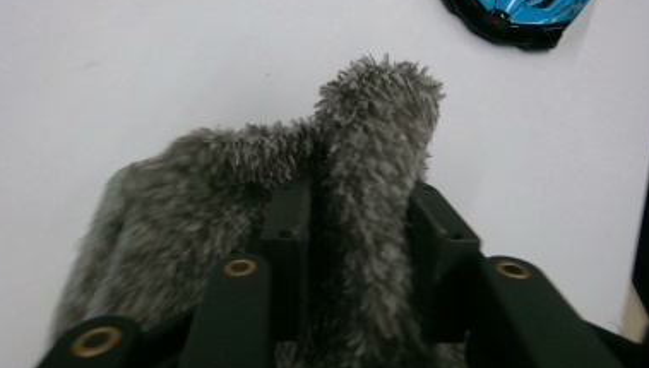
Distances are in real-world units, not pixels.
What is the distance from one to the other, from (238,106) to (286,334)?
116 millimetres

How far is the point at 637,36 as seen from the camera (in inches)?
8.01

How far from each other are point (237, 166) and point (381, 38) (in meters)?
0.12

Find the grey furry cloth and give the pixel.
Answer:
(334, 226)

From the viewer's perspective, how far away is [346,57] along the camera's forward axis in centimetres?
18.2

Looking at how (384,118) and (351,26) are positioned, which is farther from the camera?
(351,26)

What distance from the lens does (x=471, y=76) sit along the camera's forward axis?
18.5cm

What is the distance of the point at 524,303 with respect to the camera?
0.06 meters

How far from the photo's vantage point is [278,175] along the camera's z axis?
0.11m

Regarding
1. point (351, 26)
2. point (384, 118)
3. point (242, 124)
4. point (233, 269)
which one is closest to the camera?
point (233, 269)

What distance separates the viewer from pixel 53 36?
0.565ft

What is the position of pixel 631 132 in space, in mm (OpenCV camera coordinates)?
(151, -25, 183)

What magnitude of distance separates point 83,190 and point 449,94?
16.9 cm

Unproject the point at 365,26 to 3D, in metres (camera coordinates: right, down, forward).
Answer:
(0.021, -0.080, 0.189)

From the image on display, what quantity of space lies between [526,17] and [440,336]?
0.17 metres

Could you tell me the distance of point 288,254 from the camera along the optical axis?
0.08m

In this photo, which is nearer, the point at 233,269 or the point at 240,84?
the point at 233,269

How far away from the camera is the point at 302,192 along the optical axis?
0.10 m
